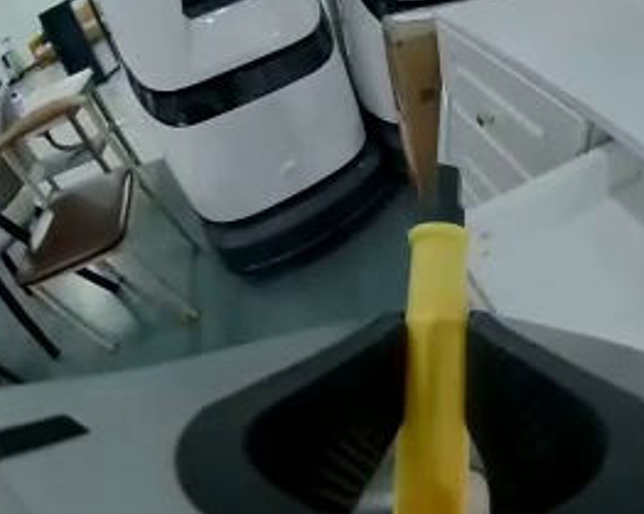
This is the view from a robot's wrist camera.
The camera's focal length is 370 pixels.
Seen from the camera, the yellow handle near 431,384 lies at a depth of 107 millimetres.
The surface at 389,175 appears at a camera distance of 1249 millimetres.
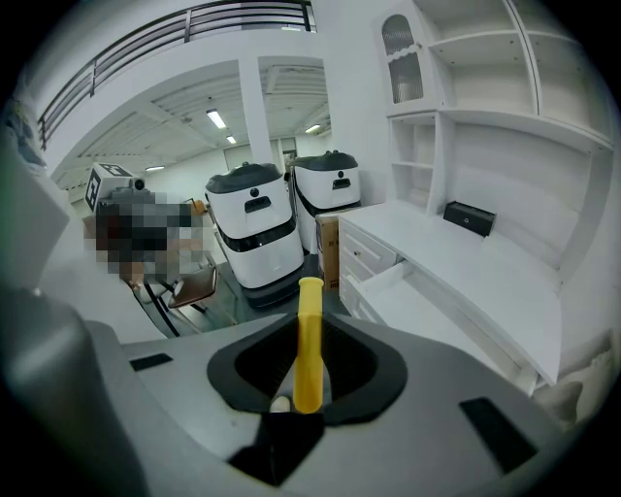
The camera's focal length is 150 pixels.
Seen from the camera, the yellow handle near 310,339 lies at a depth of 96 millimetres.
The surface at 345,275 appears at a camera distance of 863 millimetres.
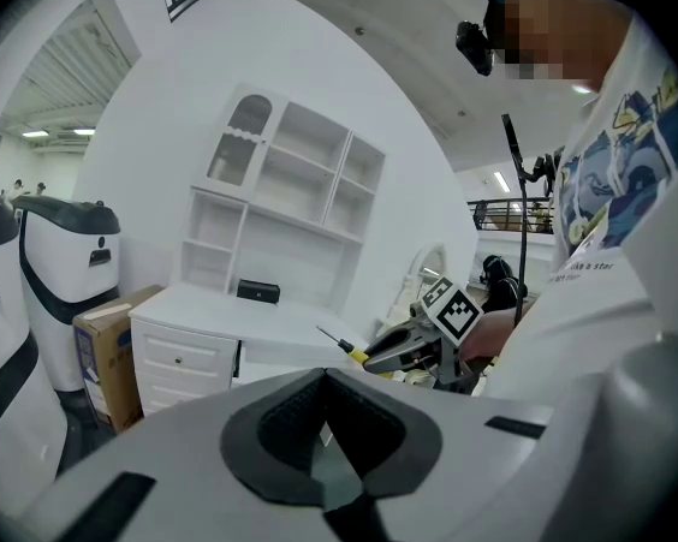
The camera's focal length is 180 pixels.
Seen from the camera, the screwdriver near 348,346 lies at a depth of 268 millimetres.
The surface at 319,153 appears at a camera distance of 1086 millimetres.
